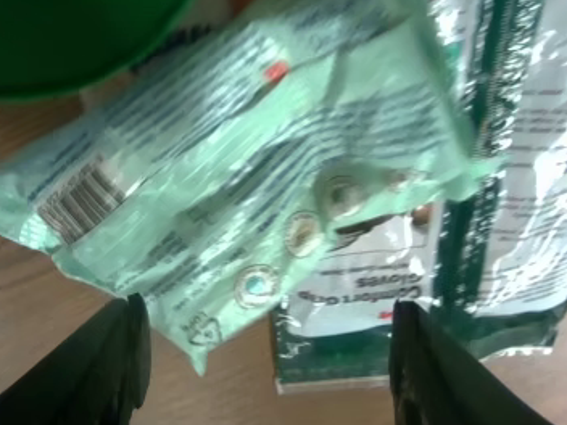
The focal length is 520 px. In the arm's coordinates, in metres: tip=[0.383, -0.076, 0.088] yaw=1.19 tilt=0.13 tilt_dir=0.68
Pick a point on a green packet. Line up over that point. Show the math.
Green packet: at (197, 221)
Where the gripper would land: (235, 200)
Error right in the picture ≈ -0.009 m
Error up in the picture ≈ -0.007 m
Picture right, in the arm's axes = (cos(yaw), sin(yaw)) = (cos(1.19), sin(1.19)) = (0.372, 0.928)
Picture up, in the arm's axes = (-sin(yaw), cos(yaw)) = (-0.928, 0.372)
Move = error right × picture right + error up × picture up = -0.009 × (0.372, 0.928) + (-0.007) × (-0.928, 0.372) = (0.003, -0.011) m
Target = tip + move = (0.383, -0.076) + (0.003, -0.011) = (0.386, -0.087) m
Length of the move = √(0.003² + (-0.011)²) = 0.011 m
Lined up already (within 0.02 m)? 0.011 < 0.02, so yes
